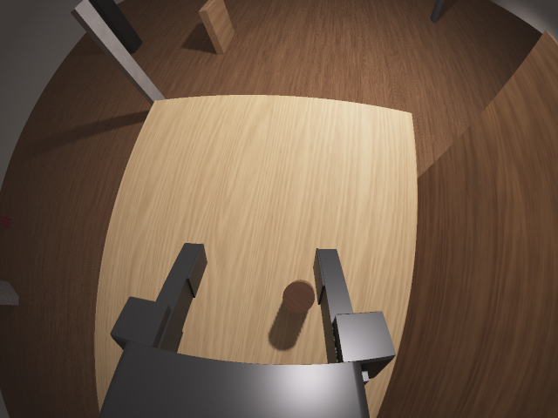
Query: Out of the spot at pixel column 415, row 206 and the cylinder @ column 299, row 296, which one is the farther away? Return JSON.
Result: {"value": "spot at pixel column 415, row 206"}
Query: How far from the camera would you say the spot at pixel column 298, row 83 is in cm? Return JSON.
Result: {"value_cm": 121.9}
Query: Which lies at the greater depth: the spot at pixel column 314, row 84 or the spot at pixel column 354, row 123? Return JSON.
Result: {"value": "spot at pixel column 314, row 84"}
